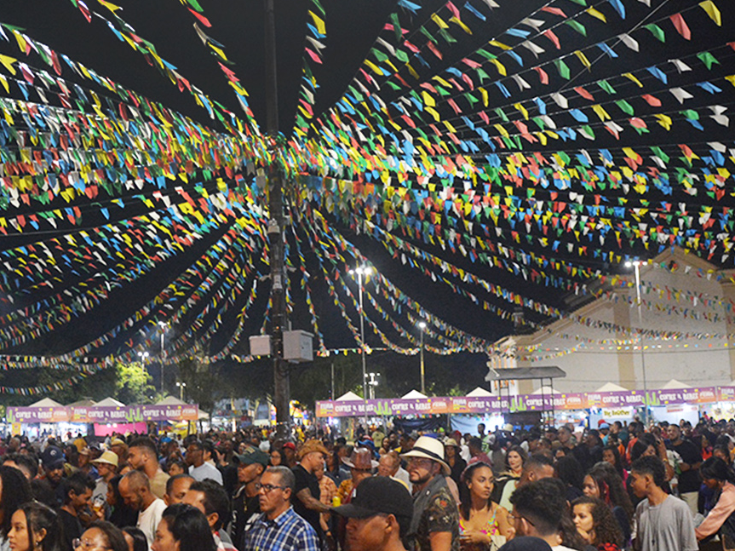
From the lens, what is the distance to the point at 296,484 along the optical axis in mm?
8844

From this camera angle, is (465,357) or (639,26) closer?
(639,26)

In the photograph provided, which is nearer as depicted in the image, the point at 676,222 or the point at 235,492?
the point at 235,492

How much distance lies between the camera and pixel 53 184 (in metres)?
14.1

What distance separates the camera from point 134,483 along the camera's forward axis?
7.07m

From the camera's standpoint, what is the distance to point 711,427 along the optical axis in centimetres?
2814

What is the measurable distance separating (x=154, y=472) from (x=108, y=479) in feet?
4.56

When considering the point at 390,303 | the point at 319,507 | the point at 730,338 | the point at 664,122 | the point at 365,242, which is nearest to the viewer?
the point at 319,507

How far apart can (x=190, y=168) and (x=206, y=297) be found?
85.1 ft

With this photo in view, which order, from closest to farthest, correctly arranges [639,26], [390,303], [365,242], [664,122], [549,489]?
[549,489] → [639,26] → [664,122] → [365,242] → [390,303]

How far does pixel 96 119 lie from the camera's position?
12.5 meters

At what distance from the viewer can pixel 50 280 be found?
24981 mm

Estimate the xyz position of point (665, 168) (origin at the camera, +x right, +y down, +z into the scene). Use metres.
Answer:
(4.90, -1.78, 14.92)

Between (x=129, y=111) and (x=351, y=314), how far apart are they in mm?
45515

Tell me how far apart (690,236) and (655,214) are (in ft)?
15.2

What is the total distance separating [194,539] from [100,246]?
16.9 meters

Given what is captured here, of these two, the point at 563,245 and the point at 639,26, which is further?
the point at 563,245

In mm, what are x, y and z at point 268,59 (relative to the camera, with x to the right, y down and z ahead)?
(-1334, -2903, 11623)

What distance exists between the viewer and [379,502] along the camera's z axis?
13.2ft

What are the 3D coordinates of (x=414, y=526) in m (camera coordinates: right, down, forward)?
(0.23, 1.28, 4.51)

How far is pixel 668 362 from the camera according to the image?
48.7 m

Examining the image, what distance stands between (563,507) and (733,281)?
45.1 metres

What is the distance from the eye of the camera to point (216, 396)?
6673cm
